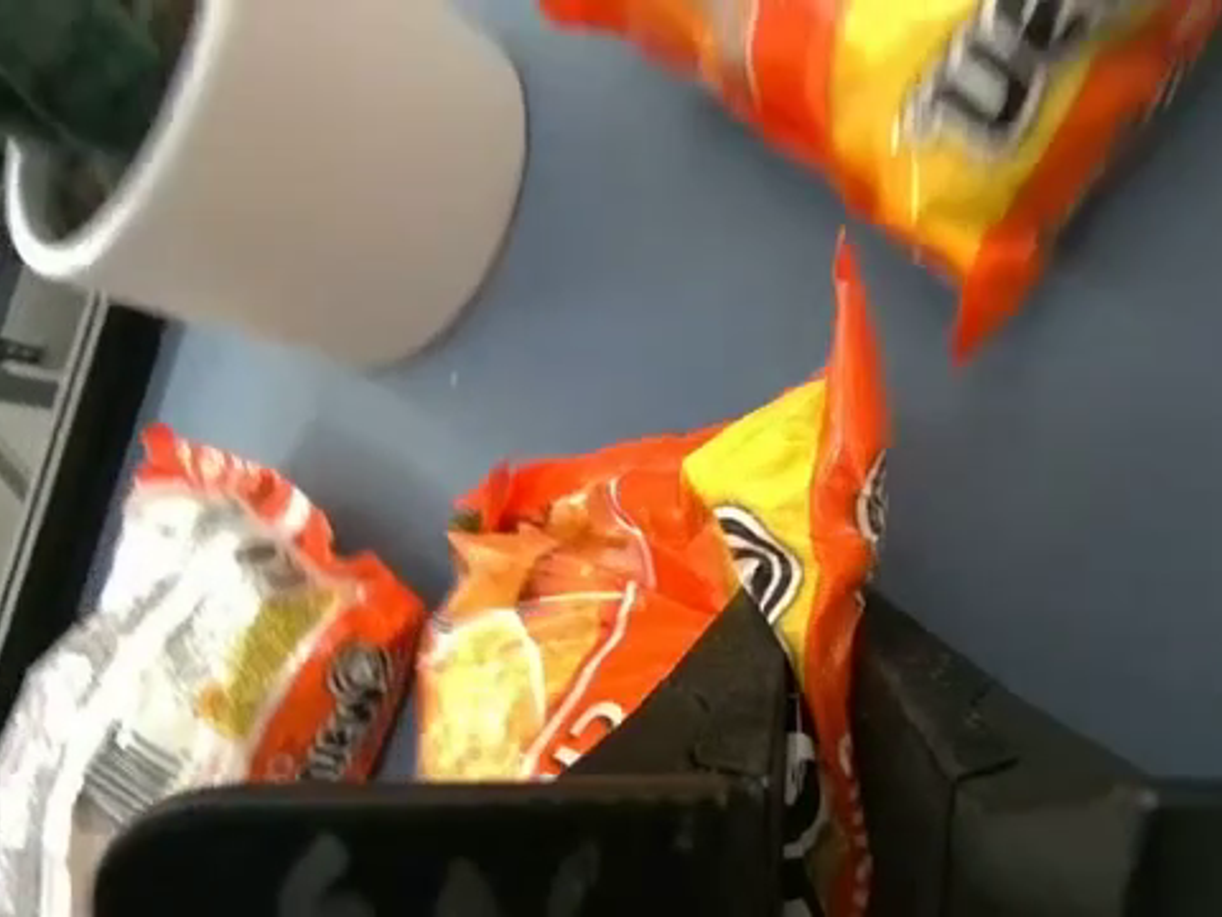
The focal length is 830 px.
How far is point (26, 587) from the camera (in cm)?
29.6
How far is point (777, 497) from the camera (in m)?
0.10
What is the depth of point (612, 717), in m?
0.11
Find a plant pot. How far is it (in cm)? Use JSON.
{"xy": [294, 179], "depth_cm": 16.3}
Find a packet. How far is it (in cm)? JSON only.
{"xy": [574, 640], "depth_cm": 12.6}
